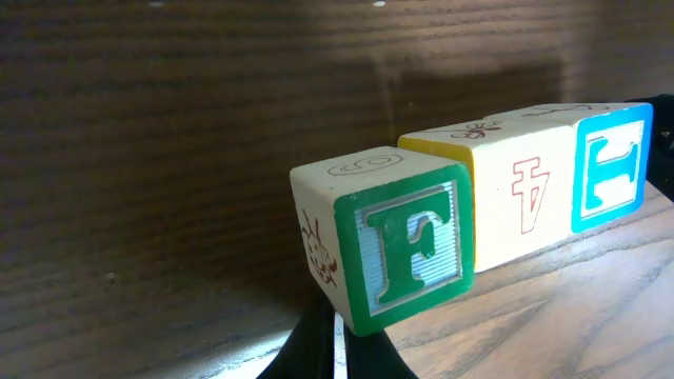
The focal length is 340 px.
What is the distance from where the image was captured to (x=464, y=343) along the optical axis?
126 mm

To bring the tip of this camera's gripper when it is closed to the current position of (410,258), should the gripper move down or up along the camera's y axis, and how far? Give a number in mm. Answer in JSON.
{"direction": "up", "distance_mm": 20}

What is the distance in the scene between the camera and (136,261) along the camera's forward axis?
7.7 cm

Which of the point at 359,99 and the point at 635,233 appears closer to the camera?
the point at 359,99

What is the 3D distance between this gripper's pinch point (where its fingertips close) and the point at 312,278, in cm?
1.1

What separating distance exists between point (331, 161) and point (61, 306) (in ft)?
0.22

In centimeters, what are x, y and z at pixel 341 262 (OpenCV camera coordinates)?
(0.0, 1.4, 6.4)

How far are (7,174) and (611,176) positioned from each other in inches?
5.33

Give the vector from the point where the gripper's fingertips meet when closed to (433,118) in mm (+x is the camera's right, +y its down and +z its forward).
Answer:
(28, -55, 4)

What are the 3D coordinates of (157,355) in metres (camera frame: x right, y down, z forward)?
(-0.045, 0.041, 0.083)

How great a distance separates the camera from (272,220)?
0.286ft

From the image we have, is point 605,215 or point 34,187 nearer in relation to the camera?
point 34,187

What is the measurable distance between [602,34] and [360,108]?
0.10 metres

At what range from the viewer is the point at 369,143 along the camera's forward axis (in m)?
0.09

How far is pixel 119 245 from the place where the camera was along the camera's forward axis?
7.5 centimetres

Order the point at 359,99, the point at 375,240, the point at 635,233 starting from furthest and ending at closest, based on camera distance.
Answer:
the point at 635,233 → the point at 359,99 → the point at 375,240

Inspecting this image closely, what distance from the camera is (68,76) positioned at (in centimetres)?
6.5

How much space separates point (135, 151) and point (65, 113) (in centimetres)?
1.4

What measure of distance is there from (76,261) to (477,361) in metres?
0.13

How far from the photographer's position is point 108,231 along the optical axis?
74 millimetres

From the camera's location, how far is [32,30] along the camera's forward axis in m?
0.06

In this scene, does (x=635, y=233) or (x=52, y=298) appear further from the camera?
(x=635, y=233)

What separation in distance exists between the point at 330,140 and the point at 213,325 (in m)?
0.06

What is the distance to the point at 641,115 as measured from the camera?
85 millimetres

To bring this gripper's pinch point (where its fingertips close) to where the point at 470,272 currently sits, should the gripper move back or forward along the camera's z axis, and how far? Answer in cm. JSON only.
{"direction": "back", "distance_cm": 2.0}

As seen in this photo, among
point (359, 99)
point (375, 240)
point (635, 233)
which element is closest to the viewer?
point (375, 240)

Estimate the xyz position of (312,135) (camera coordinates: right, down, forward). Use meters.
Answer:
(-0.007, -0.014, 0.086)
